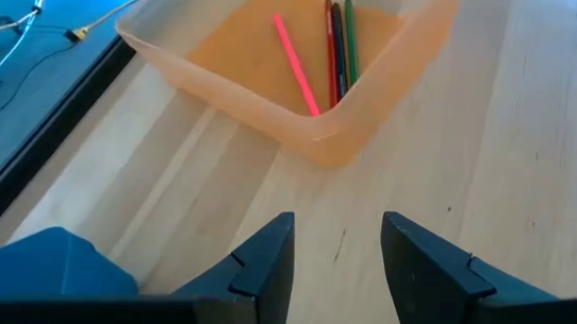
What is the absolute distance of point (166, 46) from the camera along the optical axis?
36.3 centimetres

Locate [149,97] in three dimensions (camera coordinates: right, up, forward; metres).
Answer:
(-0.142, 0.066, 0.364)

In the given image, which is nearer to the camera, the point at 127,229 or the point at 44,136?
the point at 127,229

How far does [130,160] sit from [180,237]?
10.5cm

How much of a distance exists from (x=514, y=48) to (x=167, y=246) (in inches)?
12.08

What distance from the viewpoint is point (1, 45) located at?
274.2 cm

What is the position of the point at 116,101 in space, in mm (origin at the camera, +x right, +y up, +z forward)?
(-182, 64, 376)

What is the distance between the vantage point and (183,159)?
11.85 inches

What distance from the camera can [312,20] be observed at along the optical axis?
35.6 cm

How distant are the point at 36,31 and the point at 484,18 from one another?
331.4 cm

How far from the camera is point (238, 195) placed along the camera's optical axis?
26.3cm

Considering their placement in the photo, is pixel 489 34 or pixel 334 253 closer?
pixel 334 253

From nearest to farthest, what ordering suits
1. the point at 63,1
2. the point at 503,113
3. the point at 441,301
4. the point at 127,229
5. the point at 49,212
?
the point at 441,301 → the point at 503,113 → the point at 127,229 → the point at 49,212 → the point at 63,1

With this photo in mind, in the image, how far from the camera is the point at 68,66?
2298mm

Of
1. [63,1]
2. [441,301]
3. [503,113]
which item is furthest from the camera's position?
[63,1]

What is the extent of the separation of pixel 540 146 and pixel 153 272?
27.7 cm

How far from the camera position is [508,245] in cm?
18.7

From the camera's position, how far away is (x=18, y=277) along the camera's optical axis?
193 mm

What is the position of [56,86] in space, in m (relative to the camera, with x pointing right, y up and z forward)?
(-1.418, 0.462, 2.190)

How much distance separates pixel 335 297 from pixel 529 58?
228 millimetres

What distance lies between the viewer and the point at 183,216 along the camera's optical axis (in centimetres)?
26.8

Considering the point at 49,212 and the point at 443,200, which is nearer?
the point at 443,200

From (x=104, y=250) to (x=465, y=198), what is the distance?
0.873 feet
